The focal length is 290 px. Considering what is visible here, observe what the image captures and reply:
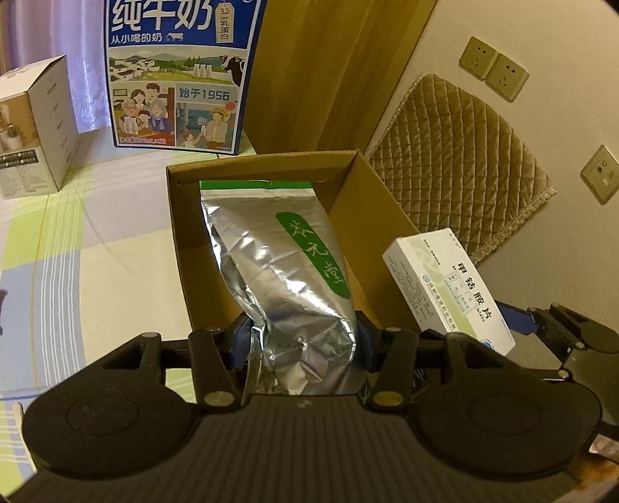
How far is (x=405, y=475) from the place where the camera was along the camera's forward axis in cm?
3.7

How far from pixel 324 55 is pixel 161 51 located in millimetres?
373

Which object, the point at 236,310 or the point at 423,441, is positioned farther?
the point at 236,310

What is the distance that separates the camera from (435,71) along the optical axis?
581mm

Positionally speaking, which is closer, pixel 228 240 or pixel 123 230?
pixel 228 240

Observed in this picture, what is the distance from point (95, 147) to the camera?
1.276 feet

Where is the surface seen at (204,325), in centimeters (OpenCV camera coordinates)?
(-10.5, 8.3, 28.5)

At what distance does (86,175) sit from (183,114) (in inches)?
7.38

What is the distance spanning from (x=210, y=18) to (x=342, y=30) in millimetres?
350

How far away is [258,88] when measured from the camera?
53.6cm

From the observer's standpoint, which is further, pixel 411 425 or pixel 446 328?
pixel 446 328

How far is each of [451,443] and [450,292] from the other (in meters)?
0.17

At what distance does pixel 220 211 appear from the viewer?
0.14 m

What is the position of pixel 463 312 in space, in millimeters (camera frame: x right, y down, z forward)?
(114, 48, 181)

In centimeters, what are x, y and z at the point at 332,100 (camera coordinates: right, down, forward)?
(7.0, -36.6, 65.6)

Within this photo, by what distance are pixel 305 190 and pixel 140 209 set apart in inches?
11.21

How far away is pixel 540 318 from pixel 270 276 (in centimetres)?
20.4

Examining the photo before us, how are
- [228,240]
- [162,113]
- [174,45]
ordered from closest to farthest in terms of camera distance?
[228,240] < [174,45] < [162,113]

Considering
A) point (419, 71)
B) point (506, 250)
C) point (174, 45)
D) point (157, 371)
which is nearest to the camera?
point (157, 371)

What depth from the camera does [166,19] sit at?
25.1cm

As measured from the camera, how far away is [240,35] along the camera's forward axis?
0.29 meters

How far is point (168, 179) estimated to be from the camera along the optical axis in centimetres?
23.5

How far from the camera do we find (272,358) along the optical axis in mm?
119
